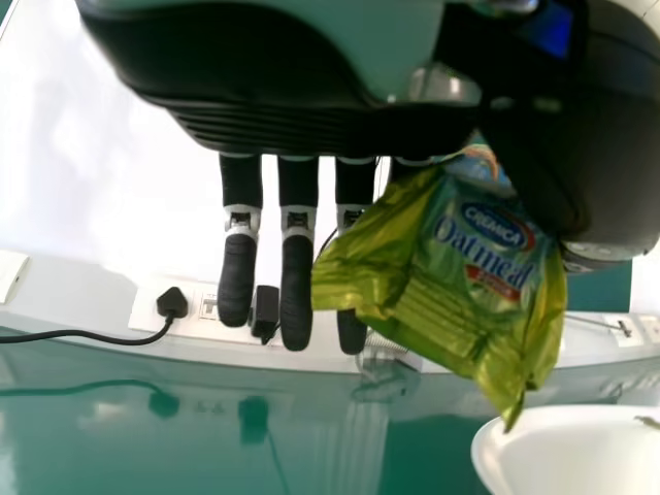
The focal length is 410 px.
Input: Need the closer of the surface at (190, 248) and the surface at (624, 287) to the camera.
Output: the surface at (190, 248)
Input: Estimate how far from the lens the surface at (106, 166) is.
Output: 0.472 meters
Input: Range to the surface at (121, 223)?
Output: 0.465 meters
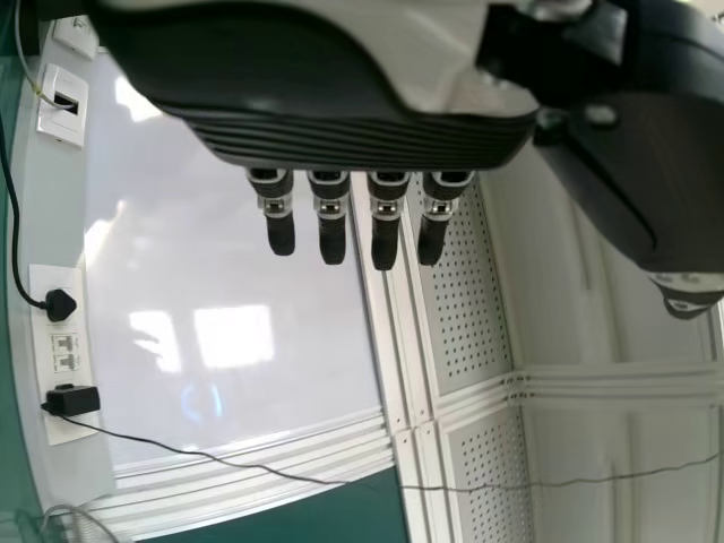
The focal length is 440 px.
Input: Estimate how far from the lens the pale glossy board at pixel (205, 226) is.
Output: 0.575 meters
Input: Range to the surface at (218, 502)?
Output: 0.497 meters
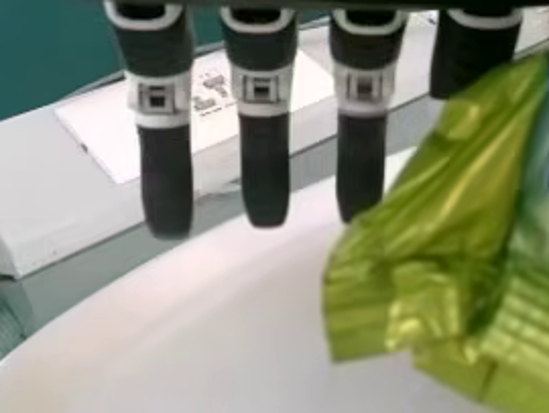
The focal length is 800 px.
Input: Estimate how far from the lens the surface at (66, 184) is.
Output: 0.400 meters
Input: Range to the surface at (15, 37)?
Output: 0.465 meters
